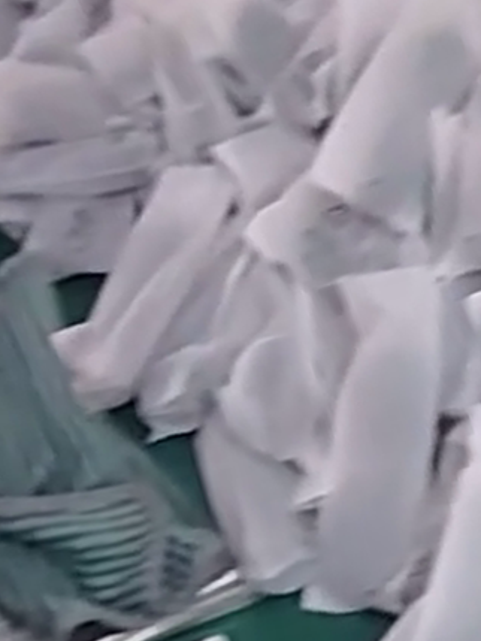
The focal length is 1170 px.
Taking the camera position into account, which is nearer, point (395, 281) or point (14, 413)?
point (395, 281)

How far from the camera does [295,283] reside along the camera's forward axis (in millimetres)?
575

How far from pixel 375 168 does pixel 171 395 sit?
0.144m

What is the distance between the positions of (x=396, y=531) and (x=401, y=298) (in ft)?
0.336

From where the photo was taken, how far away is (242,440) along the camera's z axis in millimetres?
539

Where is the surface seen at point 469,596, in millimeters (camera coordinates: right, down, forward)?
(94, 113, 478)

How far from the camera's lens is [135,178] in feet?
2.183

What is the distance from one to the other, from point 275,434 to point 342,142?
0.467 feet

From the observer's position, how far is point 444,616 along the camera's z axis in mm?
477

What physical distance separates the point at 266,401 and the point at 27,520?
116 millimetres

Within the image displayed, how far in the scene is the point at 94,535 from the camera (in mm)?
516

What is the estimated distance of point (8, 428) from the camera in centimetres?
57.5

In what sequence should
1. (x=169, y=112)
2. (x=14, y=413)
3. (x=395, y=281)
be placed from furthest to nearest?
(x=169, y=112), (x=14, y=413), (x=395, y=281)

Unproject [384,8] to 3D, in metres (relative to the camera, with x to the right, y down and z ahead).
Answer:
(0.076, -0.166, 0.609)

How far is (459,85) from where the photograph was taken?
55.4 centimetres

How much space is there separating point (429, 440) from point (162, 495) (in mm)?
123

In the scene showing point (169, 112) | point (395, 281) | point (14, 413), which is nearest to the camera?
point (395, 281)

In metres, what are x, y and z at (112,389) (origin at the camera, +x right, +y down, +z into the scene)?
(-0.059, 0.032, 0.557)

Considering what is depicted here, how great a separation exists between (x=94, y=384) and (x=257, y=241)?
107 millimetres

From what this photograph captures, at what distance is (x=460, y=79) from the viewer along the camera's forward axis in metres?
0.553

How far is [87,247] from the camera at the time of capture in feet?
2.084
